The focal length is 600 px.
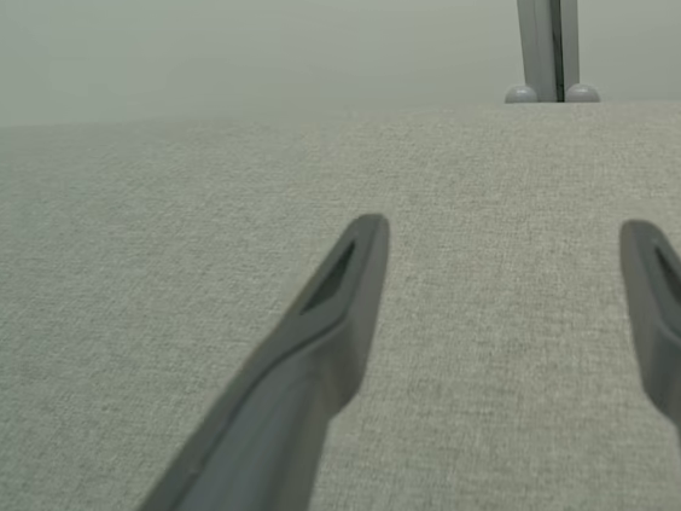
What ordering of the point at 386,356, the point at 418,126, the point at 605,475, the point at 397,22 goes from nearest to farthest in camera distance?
the point at 605,475 → the point at 386,356 → the point at 418,126 → the point at 397,22

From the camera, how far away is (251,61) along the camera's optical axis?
771 millimetres

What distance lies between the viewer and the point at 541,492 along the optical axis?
16.5 cm

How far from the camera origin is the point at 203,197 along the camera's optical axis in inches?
14.11

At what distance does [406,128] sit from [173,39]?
0.517 meters

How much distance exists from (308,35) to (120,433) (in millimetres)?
582

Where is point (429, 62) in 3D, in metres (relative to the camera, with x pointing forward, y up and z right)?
(0.677, 0.226, 0.099)

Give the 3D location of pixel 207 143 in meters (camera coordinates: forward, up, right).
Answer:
(0.431, 0.076, -0.086)

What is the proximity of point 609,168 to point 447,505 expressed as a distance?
18.7cm

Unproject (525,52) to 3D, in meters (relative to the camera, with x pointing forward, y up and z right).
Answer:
(0.624, 0.228, 0.201)

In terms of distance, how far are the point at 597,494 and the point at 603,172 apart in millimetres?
172

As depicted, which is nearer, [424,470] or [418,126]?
[424,470]

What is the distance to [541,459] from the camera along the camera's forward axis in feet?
0.562

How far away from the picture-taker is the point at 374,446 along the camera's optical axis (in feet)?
0.636

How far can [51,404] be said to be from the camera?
0.835 feet

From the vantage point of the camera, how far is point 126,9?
796 mm

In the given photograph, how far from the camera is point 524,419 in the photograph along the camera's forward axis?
7.20 inches

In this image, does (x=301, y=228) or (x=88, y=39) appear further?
(x=88, y=39)

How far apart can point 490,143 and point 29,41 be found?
2.537 ft

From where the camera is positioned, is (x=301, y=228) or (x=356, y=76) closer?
(x=301, y=228)

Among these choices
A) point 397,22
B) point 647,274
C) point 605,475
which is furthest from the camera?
point 397,22

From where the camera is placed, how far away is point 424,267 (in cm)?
25.3

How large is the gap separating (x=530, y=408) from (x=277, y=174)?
0.221 metres
